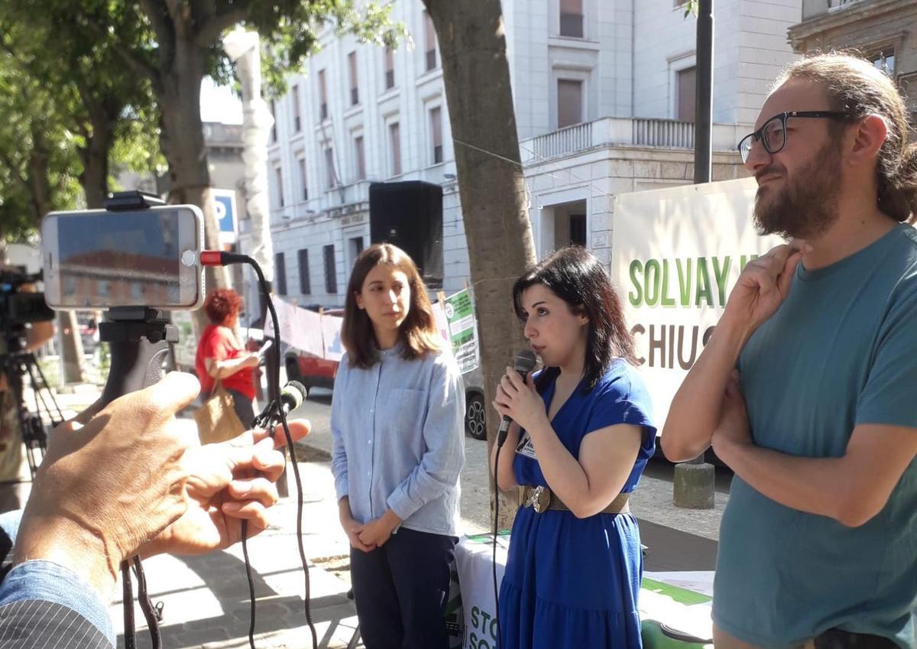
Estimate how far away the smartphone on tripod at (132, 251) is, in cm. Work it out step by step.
Edge pixels: (40, 250), (204, 249)
Real span across the line of sight ≈ 29.8 cm
Apparent span = sqrt((204 - 40)^2 + (250 - 249)^2) = 164 px
Focal length ≈ 720 px
Depth = focal length * real span / apparent span = 720 * 29.8 / 164 = 130.8 cm
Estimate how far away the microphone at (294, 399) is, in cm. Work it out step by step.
Edge pixels: (288, 381), (288, 414)
Real span across the line of sight ≈ 7.4 cm
Apparent span = 414 - 381 = 33 px
Depth = focal length * real span / apparent span = 720 * 7.4 / 33 = 161.5 cm
